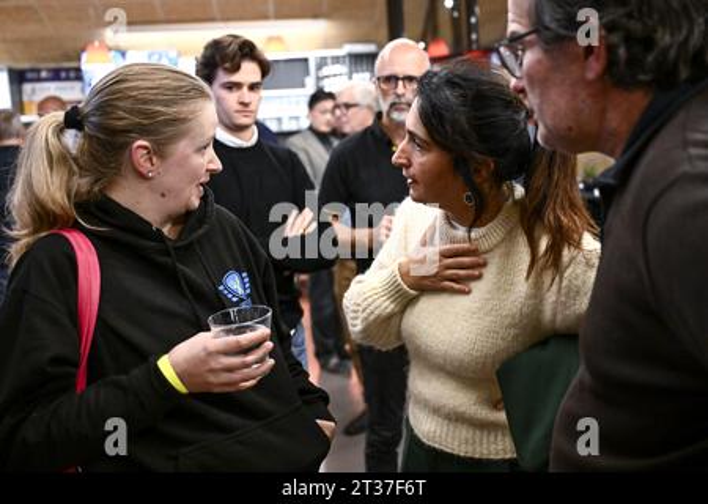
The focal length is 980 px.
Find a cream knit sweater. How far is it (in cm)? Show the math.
Pixel: (464, 323)
Endpoints: (420, 437), (521, 191)
Size in the image = √((521 − 420)² + (437 − 191)²) = 266 px
Actual size ≈ 53.8 cm
Depth = focal length × actual size ÷ size in the image = 980 × 53.8 ÷ 266 = 198.2 cm
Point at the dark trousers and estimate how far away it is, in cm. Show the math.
Pixel: (384, 405)
Endpoints: (383, 471), (384, 352)
Size in the image = √((384 − 383)² + (471 − 352)²) = 119 px
Actual size ≈ 35.7 cm
Depth = focal length × actual size ÷ size in the image = 980 × 35.7 ÷ 119 = 294.0 cm
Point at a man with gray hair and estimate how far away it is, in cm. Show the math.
Pixel: (376, 188)
Endpoints: (376, 471), (389, 43)
Size in the image = √((389 − 376)² + (471 − 43)²) = 428 px
Actual size ≈ 127.5 cm
Depth = focal length × actual size ÷ size in the image = 980 × 127.5 ÷ 428 = 291.9 cm
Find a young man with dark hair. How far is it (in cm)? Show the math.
Pixel: (260, 170)
Endpoints: (219, 38), (304, 363)
Size in the image = √((304 − 219)² + (363 − 38)²) = 336 px
Actual size ≈ 84.3 cm
Depth = focal length × actual size ÷ size in the image = 980 × 84.3 ÷ 336 = 245.9 cm
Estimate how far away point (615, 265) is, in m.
1.457
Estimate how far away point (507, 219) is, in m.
1.978
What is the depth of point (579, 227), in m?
1.900
